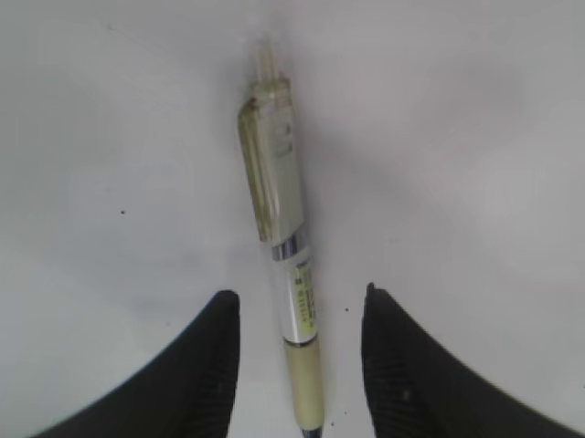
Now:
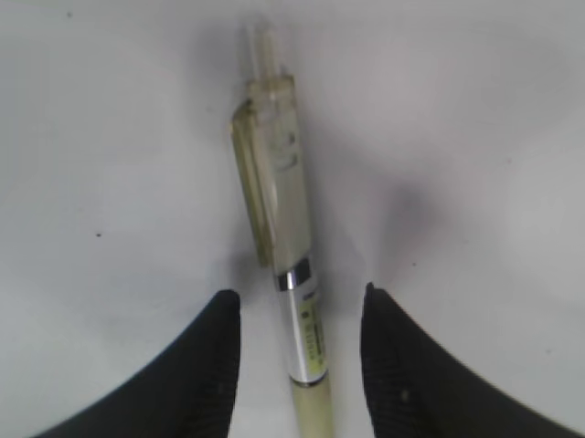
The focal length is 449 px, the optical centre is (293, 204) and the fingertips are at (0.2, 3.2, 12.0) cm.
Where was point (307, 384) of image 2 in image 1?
[299, 344]
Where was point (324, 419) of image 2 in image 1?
[314, 377]
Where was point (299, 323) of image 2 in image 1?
[292, 289]
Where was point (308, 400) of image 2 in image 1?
[300, 359]
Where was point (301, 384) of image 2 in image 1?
[293, 344]
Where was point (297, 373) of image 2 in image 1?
[290, 334]
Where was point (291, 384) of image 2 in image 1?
[285, 346]
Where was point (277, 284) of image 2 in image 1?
[274, 254]
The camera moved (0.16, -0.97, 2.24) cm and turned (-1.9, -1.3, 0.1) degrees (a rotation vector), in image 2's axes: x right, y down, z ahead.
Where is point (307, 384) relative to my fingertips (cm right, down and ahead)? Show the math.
In image 1: (299, 344)
Lens distortion: small
Corrected for the turn = (299, 344) rotated by (1.9, 1.3, -0.1) degrees = (309, 328)
Parallax in y = 328 - 384 = -56 px
Pixels from centre = 328 - 204 = 124 px
Depth = (focal length · move down - pixels from centre · move ahead) / parallax = (449 · (-0.97) - 124 · 2.24) / (-56) = (-435.53 - 277.76) / (-56) = -713.29 / (-56) = 12.7 cm
Right of the camera = (x - centre x) · depth / focal length = (307 - 293) · 12.7 / 449 = 0.4 cm
Down from the camera = (y - centre y) · depth / focal length = (384 - 204) · 12.7 / 449 = 5.1 cm
Offset = (right, down, depth) - fingertips = (0.4, 5.1, 12.7) - (0.2, 3.2, 12.0) = (0.2, 1.9, 0.7) cm
Between the fingers? no
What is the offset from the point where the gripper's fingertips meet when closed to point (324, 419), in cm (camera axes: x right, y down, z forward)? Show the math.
In image 1: (314, 377)
Lens distortion: small
Corrected for the turn = (314, 377) rotated by (1.9, 1.3, -0.1) degrees = (324, 360)
Parallax in y = 360 - 419 = -59 px
Pixels from centre = 360 - 204 = 156 px
Depth = (focal length · move down - pixels from centre · move ahead) / parallax = (449 · (-0.97) - 156 · 2.24) / (-59) = (-435.53 - 349.44) / (-59) = -784.97 / (-59) = 13.3 cm
Right of the camera = (x - centre x) · depth / focal length = (324 - 293) · 13.3 / 449 = 0.9 cm
Down from the camera = (y - centre y) · depth / focal length = (419 - 204) · 13.3 / 449 = 6.4 cm
Offset = (right, down, depth) - fingertips = (0.9, 6.4, 13.3) - (0.2, 3.2, 12.0) = (0.7, 3.2, 1.3) cm
Between the fingers? no
